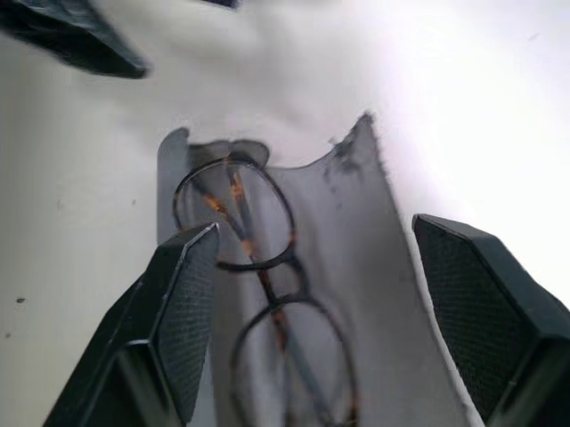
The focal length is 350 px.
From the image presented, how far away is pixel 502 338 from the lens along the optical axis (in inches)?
2.50

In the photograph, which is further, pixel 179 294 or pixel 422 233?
pixel 422 233

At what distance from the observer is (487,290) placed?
0.215 ft

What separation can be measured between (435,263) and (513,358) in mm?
30

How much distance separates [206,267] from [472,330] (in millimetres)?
62

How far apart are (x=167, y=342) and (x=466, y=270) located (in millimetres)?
61

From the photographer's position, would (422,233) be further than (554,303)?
Yes

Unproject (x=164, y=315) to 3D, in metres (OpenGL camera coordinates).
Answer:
(-0.021, -0.018, -0.062)

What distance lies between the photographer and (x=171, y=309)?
0.064m

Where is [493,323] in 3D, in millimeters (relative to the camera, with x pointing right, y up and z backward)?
(40, -21, -65)

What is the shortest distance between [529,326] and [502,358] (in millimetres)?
11

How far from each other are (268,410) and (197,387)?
0.243ft

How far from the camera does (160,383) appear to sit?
0.062 metres

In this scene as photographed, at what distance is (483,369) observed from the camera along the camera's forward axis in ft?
0.228

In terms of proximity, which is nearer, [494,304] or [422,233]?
[494,304]

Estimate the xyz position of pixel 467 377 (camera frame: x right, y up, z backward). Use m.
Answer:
(0.039, -0.035, -0.073)

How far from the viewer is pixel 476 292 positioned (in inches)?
2.73

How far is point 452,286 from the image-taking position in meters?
0.079

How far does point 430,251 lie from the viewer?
0.298 ft

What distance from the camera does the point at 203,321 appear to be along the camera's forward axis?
8.3 centimetres

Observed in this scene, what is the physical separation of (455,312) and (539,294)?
0.82 inches
